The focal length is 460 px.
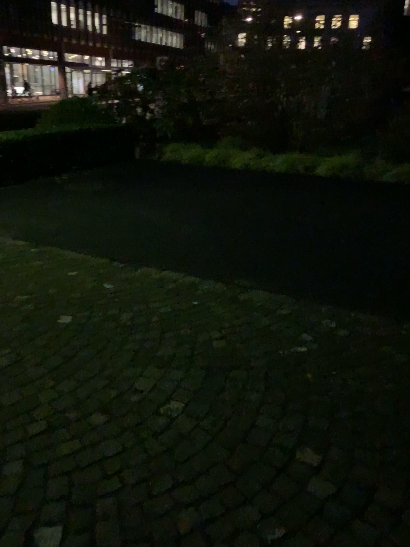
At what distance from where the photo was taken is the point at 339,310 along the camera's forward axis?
317cm

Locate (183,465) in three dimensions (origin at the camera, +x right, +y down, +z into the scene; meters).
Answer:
(-0.08, 0.77, 1.78)

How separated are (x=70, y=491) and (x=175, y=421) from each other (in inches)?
20.8

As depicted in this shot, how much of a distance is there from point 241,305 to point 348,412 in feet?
3.96

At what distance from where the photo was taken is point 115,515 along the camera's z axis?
156 cm

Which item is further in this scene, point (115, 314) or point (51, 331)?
point (115, 314)

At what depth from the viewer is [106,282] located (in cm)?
346

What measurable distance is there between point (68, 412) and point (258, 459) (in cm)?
87

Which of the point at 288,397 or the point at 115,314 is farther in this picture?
the point at 115,314

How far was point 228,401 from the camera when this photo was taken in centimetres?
215

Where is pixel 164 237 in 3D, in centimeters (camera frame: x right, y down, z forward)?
(-40, -31, 461)

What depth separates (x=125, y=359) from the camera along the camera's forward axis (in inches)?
97.6

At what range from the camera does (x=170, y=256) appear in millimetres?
4082

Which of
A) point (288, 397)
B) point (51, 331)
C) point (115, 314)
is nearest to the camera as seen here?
point (288, 397)

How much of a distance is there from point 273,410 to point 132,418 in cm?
65

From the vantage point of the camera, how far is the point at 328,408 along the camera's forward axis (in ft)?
7.02

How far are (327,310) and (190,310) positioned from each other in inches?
37.5

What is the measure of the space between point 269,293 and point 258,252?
0.92m

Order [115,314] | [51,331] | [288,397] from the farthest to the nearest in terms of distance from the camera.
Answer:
[115,314] > [51,331] > [288,397]

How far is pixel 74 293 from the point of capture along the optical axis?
326 centimetres

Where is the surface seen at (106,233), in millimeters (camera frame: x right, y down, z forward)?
(-998, -354, 4668)

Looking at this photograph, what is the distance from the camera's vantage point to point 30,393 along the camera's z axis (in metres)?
2.18
